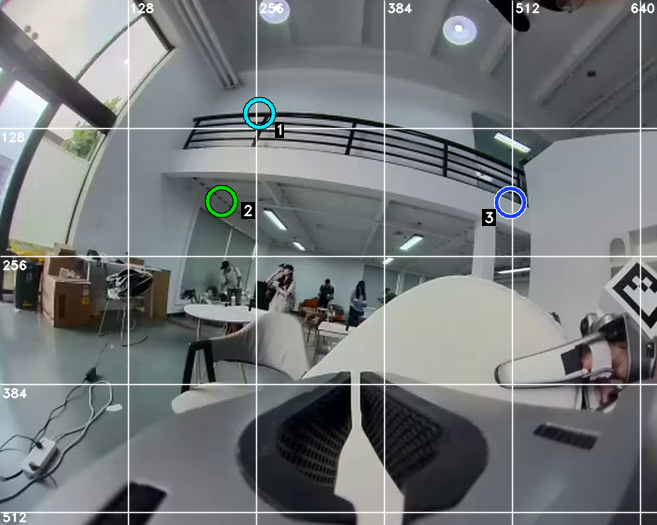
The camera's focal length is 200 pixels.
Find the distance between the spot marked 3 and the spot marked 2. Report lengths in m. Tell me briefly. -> Somewhere around 6.04 meters.
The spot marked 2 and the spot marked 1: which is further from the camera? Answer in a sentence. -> It would be the spot marked 2.
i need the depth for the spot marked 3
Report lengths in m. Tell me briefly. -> Depth: 2.27 meters.
